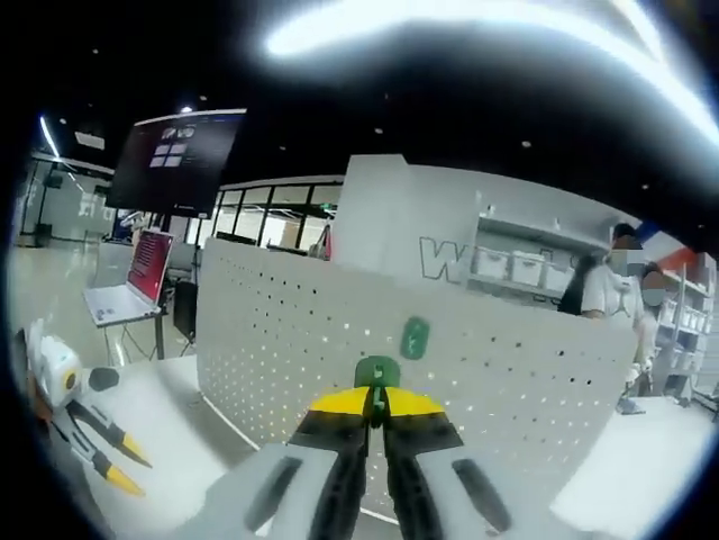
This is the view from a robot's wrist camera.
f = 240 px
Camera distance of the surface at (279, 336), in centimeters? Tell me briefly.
30 cm, roughly.
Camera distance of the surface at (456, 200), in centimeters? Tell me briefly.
254 cm, roughly.
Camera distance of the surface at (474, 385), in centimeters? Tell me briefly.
20 cm, roughly.
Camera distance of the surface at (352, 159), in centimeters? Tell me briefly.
300 cm, roughly.
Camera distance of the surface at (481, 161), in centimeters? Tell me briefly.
237 cm, roughly.
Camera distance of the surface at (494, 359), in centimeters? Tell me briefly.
20 cm, roughly.
